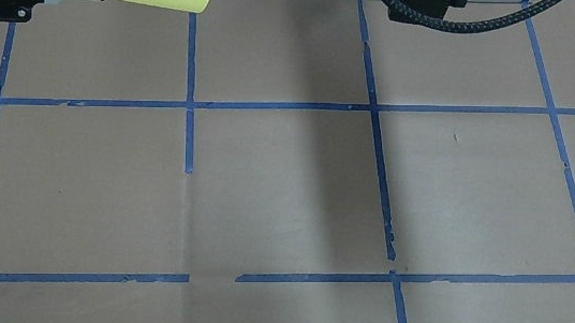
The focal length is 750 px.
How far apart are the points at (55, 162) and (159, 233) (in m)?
0.16
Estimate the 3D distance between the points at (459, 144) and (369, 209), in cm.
15.5
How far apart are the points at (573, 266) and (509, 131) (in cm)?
19.6
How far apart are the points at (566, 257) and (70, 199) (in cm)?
59.9
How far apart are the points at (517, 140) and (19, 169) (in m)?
0.63
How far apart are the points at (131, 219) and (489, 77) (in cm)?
51.9
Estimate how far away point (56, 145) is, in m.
0.94
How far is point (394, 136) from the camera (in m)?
0.96
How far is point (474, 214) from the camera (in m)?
0.91
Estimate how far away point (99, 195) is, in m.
0.90
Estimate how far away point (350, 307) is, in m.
0.84
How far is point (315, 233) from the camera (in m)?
0.88
